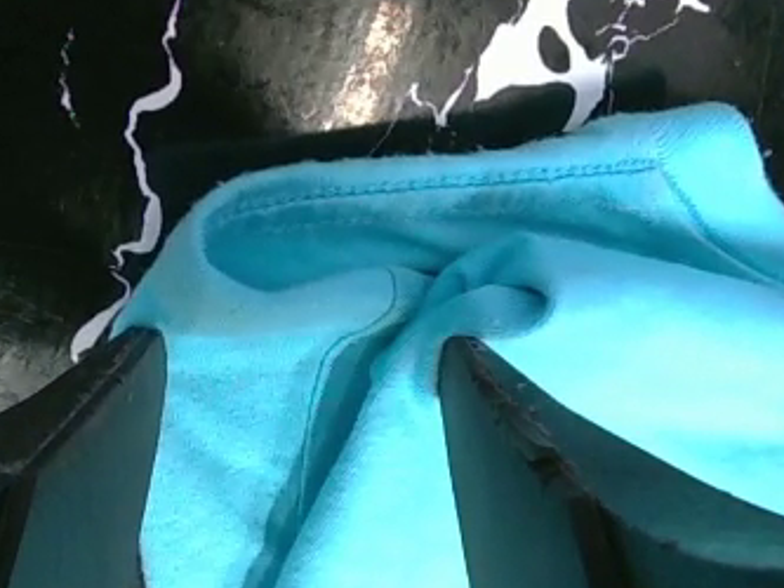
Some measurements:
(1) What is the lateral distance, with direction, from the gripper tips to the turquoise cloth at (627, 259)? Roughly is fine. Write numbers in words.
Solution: six centimetres to the right
